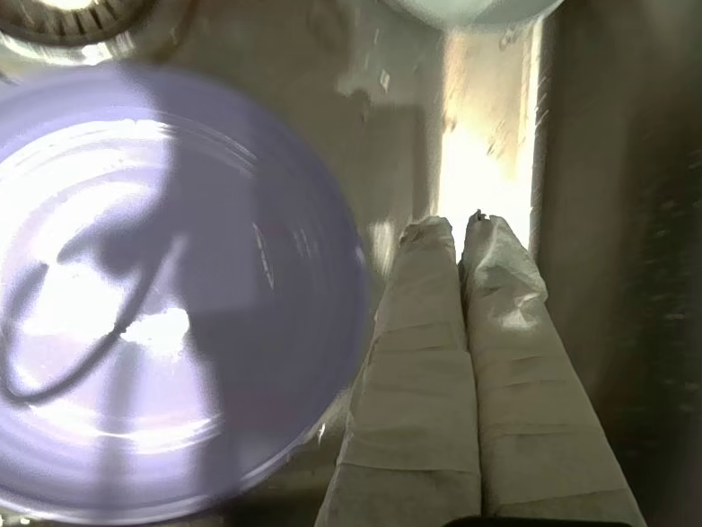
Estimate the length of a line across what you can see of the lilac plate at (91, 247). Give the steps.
Actual size ~ 21.5 cm
Opposite edges: (45, 76), (166, 518)
Apparent size = sqrt((166 - 45)**2 + (518 - 76)**2) = 458 px
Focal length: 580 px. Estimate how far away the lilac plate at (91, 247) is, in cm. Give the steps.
Depth = focal length * actual size / apparent size = 580 * 21.5 / 458 = 27.2 cm
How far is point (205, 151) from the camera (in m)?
0.276
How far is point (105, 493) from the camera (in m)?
0.276
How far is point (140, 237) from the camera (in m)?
0.271
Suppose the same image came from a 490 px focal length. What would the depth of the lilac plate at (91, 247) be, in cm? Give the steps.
Depth = focal length * actual size / apparent size = 490 * 21.5 / 458 = 23.0 cm
